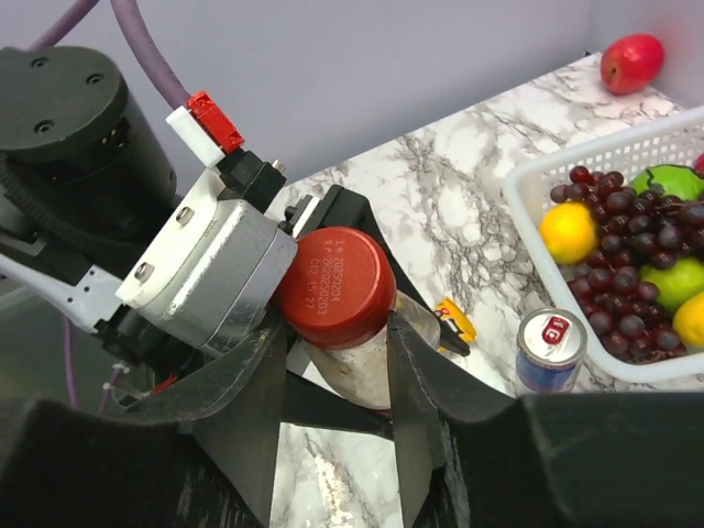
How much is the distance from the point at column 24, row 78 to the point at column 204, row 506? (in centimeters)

Approximately 17.4 cm

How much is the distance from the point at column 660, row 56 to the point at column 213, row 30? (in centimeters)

Approximately 62.2 cm

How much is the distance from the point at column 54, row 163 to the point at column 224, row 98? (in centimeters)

Approximately 54.8 cm

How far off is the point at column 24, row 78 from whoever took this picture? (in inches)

Approximately 6.3 in

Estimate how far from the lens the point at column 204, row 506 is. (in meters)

Approximately 0.068 m

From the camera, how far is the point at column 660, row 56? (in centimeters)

Approximately 60.4 cm

